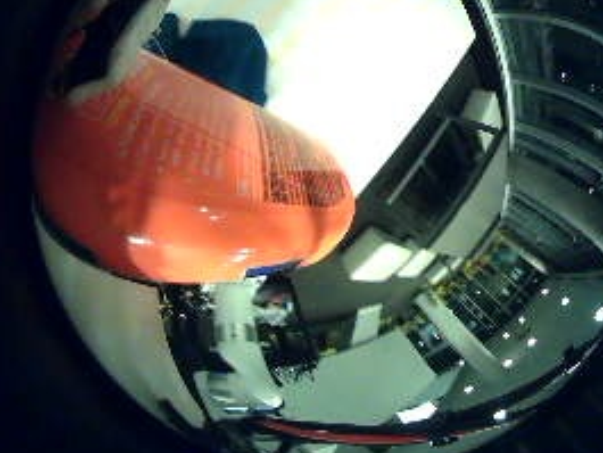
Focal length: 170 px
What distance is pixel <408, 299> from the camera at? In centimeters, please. 407.2
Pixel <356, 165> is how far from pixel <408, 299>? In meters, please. 5.009
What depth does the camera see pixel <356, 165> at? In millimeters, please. 389
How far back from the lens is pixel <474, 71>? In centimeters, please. 65.4
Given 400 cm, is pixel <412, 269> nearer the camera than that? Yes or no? yes
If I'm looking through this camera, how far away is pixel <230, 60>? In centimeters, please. 14.7
